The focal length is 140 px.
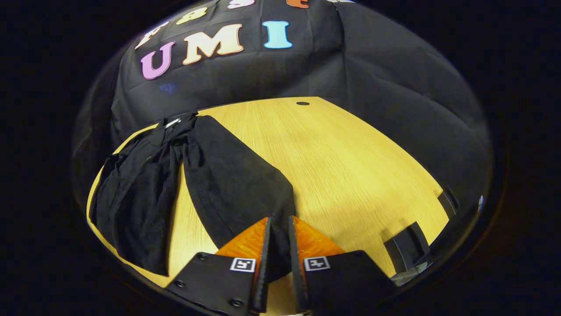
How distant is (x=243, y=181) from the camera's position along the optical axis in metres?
0.194

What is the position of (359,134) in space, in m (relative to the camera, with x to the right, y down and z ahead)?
(0.195, -0.102, 0.296)

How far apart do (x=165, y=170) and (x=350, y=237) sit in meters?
0.301

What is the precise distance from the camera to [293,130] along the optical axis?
31.5cm

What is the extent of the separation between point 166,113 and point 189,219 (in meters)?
0.898

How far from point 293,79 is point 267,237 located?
2.917 ft

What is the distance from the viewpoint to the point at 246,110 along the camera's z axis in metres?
0.467

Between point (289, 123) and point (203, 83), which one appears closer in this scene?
point (289, 123)

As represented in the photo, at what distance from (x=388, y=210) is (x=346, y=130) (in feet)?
0.793

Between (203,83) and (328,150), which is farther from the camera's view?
(203,83)

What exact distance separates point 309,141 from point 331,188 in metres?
0.129

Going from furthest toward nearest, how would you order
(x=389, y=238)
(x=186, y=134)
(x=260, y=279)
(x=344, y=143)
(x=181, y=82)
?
1. (x=181, y=82)
2. (x=186, y=134)
3. (x=344, y=143)
4. (x=389, y=238)
5. (x=260, y=279)

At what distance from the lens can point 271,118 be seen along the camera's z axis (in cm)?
37.9

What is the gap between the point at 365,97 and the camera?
2.054 feet

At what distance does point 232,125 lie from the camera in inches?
14.27

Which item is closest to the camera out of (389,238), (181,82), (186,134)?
(389,238)

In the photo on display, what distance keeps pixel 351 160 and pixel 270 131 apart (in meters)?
0.189

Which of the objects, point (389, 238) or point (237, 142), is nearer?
point (389, 238)

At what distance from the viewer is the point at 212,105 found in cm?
70.4

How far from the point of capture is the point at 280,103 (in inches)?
20.23

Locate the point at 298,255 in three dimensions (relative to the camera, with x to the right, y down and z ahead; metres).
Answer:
(0.013, 0.061, 0.077)

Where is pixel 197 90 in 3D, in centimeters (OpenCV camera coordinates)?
(-45.2, -52.2, 60.7)

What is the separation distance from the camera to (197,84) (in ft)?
1.889
